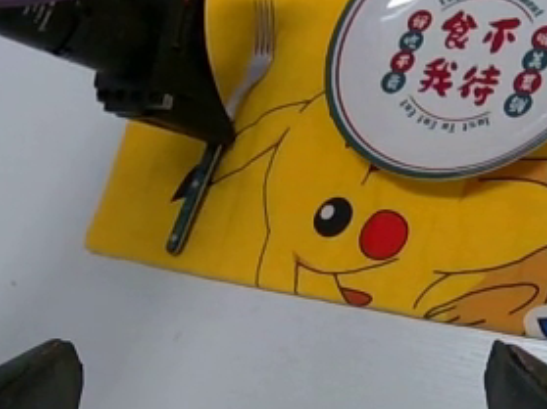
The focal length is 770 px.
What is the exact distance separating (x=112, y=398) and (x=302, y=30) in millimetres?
323

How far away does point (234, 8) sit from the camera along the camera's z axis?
0.669m

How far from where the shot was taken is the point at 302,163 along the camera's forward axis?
22.47 inches

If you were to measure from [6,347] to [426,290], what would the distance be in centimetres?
38.3

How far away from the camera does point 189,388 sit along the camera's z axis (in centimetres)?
55.3

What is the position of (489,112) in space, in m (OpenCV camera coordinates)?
(0.142, -0.060, 0.504)

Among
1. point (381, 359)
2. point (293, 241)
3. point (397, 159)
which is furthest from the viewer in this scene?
point (293, 241)

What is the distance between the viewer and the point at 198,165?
62.1cm

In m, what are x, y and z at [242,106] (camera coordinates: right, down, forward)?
(-0.024, -0.077, 0.623)

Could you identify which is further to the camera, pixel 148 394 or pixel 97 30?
pixel 148 394

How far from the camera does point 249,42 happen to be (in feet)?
2.115

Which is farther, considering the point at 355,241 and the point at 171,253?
the point at 171,253

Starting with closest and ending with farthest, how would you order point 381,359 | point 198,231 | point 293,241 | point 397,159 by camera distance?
point 381,359 → point 397,159 → point 293,241 → point 198,231

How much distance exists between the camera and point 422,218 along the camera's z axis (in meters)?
0.504

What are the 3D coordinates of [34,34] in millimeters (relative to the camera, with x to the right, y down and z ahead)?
(-145, -103, 486)

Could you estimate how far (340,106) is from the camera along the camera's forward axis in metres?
0.549

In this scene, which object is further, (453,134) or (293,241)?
(293,241)

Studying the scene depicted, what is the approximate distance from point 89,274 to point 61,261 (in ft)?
0.125

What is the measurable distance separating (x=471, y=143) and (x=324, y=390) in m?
0.188

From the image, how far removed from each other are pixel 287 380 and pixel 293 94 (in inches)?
8.71

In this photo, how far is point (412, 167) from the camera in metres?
0.503

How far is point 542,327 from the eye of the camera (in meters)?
0.436

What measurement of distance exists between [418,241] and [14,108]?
1.536ft
